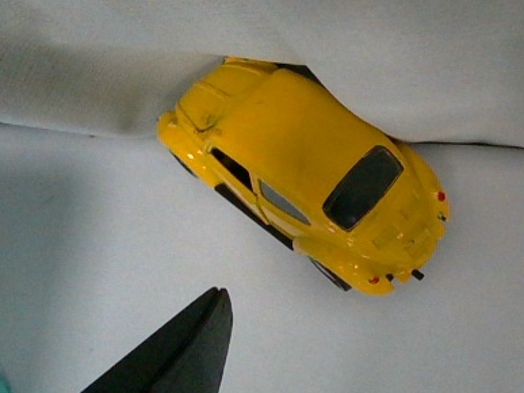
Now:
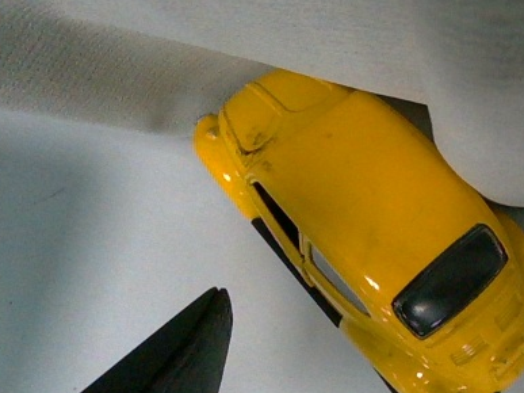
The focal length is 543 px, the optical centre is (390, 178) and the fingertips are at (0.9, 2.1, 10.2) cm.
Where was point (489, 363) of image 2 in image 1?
[402, 244]
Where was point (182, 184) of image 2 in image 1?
[154, 173]
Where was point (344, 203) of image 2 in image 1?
[278, 145]
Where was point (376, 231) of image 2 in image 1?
[303, 159]
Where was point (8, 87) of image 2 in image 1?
[15, 99]
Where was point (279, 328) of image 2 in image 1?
[249, 265]
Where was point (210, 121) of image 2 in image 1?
[169, 115]
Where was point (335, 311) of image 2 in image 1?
[287, 237]
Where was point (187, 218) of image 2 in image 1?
[163, 199]
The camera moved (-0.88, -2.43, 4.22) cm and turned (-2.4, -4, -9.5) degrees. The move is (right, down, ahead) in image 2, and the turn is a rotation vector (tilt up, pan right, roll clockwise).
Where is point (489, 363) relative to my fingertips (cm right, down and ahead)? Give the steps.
In image 1: (402, 244)
Lens distortion: small
With the camera's turn undone = (402, 244) rotated by (2.4, 4, 9.5) degrees = (431, 226)
Disparity in y = 226 - 363 = -137 px
Pixels from centre = 226 - 178 = 48 px
Depth = (focal length * move down - pixels from centre * move ahead) / disparity = (543 * (-2.43) - 48 * 4.22) / (-137) = (-1319.49 - 202.56) / (-137) = -1522.05 / (-137) = 11.1 cm
Right of the camera = (x - centre x) * depth / focal length = (489 - 390) * 11.1 / 543 = 2.0 cm
Down from the camera = (y - centre y) * depth / focal length = (363 - 178) * 11.1 / 543 = 3.8 cm
From the fingertips = (right, down, depth) - fingertips = (2.0, 3.8, 11.1) - (0.9, 2.1, 10.2) = (1.1, 1.7, 0.9) cm
Between the fingers? no
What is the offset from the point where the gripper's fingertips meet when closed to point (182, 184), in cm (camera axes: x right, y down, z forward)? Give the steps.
In image 1: (154, 173)
Lens distortion: small
With the camera's turn undone = (154, 173) rotated by (2.4, 4, 9.5) degrees = (203, 116)
Disparity in y = 116 - 184 = -68 px
Pixels from centre = 116 - 178 = -62 px
Depth = (focal length * move down - pixels from centre * move ahead) / disparity = (543 * (-2.43) - (-62) * 4.22) / (-68) = (-1319.49 - (-261.64)) / (-68) = -1057.85 / (-68) = 15.6 cm
Right of the camera = (x - centre x) * depth / focal length = (182 - 390) * 15.6 / 543 = -6.0 cm
Down from the camera = (y - centre y) * depth / focal length = (184 - 178) * 15.6 / 543 = 0.2 cm
From the fingertips = (right, down, depth) - fingertips = (-6.0, 0.2, 15.6) - (0.9, 2.1, 10.2) = (-6.9, -1.9, 5.4) cm
Between the fingers? no
